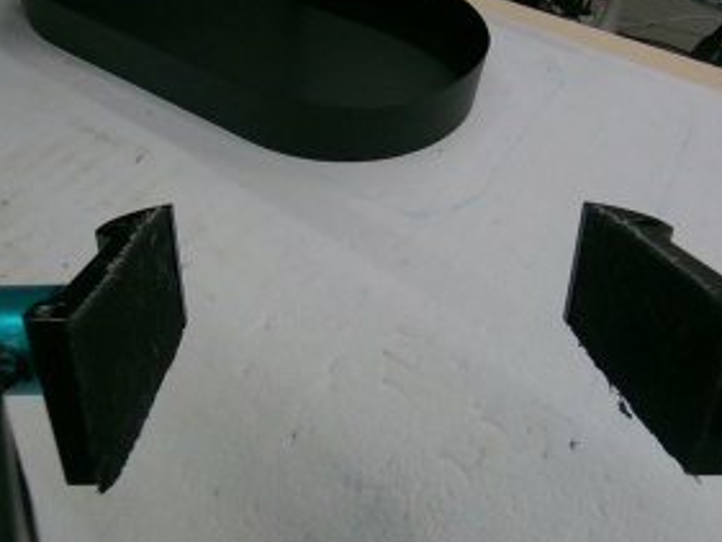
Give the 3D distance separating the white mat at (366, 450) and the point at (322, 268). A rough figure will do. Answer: 7 centimeters
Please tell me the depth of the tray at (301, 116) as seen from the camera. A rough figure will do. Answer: 24 centimeters
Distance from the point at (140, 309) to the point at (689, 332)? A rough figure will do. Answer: 8 centimeters
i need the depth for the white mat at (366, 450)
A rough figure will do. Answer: 17 centimeters
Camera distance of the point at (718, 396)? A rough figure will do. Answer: 8 centimeters
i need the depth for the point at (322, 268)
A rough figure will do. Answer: 21 centimeters
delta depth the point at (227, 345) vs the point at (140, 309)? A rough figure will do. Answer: 10 centimeters
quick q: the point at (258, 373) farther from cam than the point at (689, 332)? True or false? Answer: true
